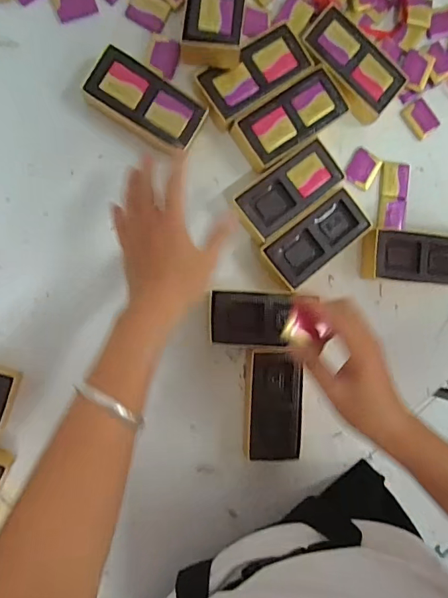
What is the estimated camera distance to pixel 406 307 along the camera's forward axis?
1.614 feet

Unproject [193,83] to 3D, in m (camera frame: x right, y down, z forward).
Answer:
(-0.031, -0.214, 0.425)

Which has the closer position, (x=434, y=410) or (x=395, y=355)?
(x=395, y=355)

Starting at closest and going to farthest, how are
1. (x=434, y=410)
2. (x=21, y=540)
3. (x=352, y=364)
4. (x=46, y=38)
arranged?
(x=21, y=540)
(x=352, y=364)
(x=46, y=38)
(x=434, y=410)

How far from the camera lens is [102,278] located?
43.9 cm

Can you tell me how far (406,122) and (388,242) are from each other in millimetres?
145

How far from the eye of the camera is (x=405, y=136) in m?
0.492

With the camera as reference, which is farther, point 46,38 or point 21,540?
point 46,38

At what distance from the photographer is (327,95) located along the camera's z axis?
0.445 meters

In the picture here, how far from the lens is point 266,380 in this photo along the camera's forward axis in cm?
43.7

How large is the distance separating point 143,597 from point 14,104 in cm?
52.7

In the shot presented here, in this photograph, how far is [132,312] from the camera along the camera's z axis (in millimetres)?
326

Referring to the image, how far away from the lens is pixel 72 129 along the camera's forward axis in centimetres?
43.0

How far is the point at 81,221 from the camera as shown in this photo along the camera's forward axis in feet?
1.425

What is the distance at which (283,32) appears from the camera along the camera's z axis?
43.9 cm

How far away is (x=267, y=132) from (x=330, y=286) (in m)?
0.178

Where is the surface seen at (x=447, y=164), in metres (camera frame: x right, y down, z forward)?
(0.260, -0.157, 0.498)

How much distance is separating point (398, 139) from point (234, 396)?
1.139ft

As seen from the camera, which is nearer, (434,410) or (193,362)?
(193,362)

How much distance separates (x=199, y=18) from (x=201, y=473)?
1.488 feet

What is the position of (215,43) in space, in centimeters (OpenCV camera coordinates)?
(-0.8, -23.9, 39.9)

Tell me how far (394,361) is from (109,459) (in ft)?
1.123

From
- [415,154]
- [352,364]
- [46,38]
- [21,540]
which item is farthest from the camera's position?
[415,154]
